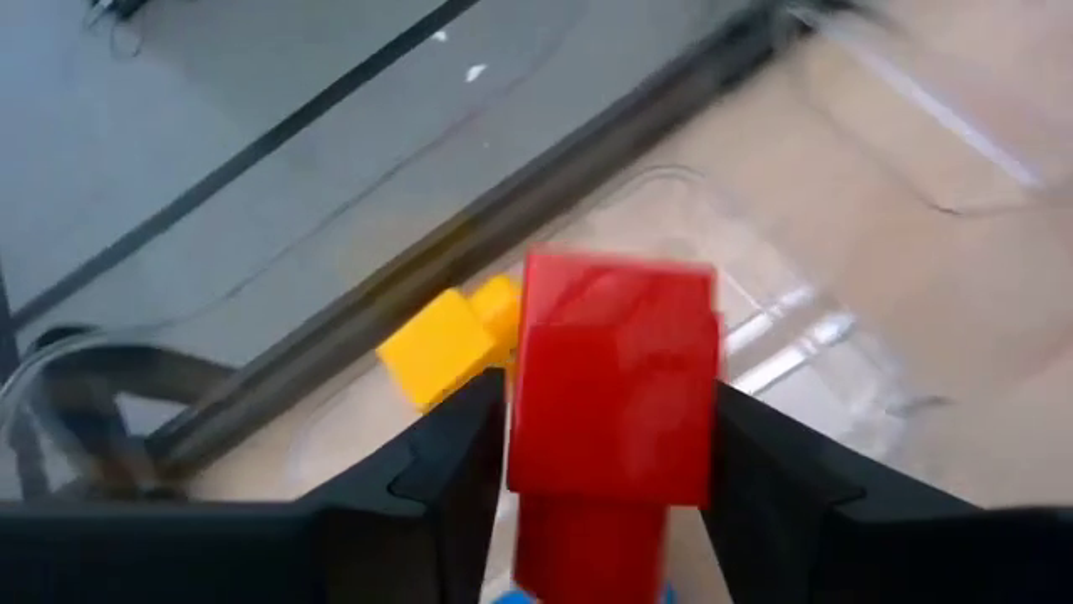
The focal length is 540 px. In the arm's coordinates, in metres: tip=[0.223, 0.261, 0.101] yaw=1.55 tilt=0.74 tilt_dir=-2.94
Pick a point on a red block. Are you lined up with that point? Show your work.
Red block: pixel (621, 326)
Going straight down, the gripper lands at: (591, 401)
Offset right in the image ~ 0.009 m
Offset up in the image ~ 0.005 m
Image right, in the arm's axes = (cos(yaw), sin(yaw)) = (cos(1.55), sin(1.55)) = (0.021, 1.000)
Image up, in the arm's axes = (-sin(yaw), cos(yaw)) = (-1.000, 0.021)
Move = offset right * image right + offset up * image up = 0.009 * (0.021, 1.000) + 0.005 * (-1.000, 0.021) = (-0.005, 0.009) m
New position = tip + move = (0.223, 0.261) + (-0.005, 0.009) = (0.218, 0.270) m
Length of the move = sqrt((-0.005)**2 + 0.009**2) = 0.010 m
Lined up (within 0.02 m)? 0.010 < 0.02, so yes
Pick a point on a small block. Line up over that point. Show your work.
Small block: pixel (441, 349)
Going straight down, the gripper lands at: (591, 401)
Offset right in the image ~ -0.062 m
Offset up in the image ~ 0.036 m
Image right, in the arm's axes = (cos(yaw), sin(yaw)) = (cos(1.55), sin(1.55)) = (0.021, 1.000)
Image up, in the arm's axes = (-sin(yaw), cos(yaw)) = (-1.000, 0.021)
Move = offset right * image right + offset up * image up = -0.062 * (0.021, 1.000) + 0.036 * (-1.000, 0.021) = (-0.037, -0.061) m
New position = tip + move = (0.223, 0.261) + (-0.037, -0.061) = (0.186, 0.200) m
Length of the move = sqrt((-0.037)**2 + (-0.061)**2) = 0.071 m
Already lined up (within 0.02 m)? 0.071 >= 0.02, so no
